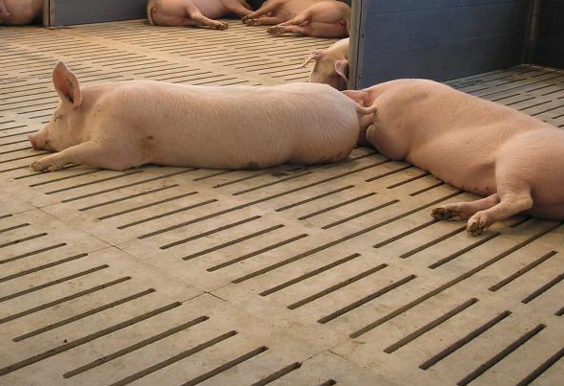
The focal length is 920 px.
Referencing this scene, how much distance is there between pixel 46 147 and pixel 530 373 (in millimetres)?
2912

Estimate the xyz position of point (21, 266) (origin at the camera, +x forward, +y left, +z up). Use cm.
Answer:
(345, 98, -28)

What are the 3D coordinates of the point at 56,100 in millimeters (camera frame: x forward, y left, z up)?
(5969, 1471, 604)

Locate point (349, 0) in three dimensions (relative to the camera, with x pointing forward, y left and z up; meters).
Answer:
(9.29, -0.68, 1.94)

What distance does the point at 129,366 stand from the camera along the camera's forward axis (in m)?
2.79

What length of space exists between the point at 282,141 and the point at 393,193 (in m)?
0.61

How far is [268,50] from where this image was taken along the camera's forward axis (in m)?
8.12

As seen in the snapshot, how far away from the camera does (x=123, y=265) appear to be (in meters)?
3.50

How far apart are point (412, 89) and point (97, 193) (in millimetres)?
1765

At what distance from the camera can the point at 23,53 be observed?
7.51 metres

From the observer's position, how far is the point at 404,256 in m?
3.75

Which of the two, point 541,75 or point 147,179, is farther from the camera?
point 541,75

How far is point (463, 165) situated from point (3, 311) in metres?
2.37

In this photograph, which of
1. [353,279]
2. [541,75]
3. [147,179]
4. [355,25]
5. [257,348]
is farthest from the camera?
[541,75]

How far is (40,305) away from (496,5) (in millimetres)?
5546

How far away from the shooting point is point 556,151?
4040 millimetres

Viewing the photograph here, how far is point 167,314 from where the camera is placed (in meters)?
3.13

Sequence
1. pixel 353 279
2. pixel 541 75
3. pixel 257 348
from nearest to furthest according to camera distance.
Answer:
pixel 257 348
pixel 353 279
pixel 541 75

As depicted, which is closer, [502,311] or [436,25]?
[502,311]

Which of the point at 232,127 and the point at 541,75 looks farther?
the point at 541,75

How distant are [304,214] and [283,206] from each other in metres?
0.12

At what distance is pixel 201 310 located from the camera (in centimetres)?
316

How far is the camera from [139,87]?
15.0 feet
